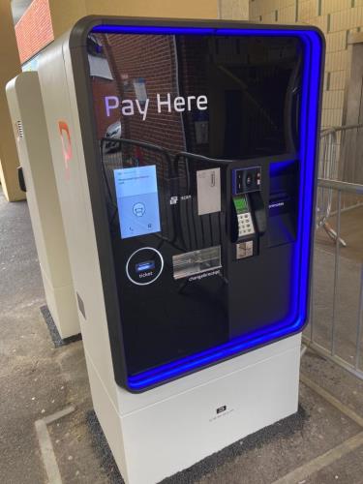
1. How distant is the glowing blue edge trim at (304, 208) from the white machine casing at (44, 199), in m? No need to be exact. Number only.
1.4
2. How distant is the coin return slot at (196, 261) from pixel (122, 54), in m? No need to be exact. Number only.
0.8
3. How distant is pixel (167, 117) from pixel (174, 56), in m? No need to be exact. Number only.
0.2
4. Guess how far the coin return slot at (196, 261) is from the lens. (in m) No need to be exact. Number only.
2.3
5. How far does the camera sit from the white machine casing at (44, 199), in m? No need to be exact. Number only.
3.2
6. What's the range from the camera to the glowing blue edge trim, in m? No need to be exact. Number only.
2.5
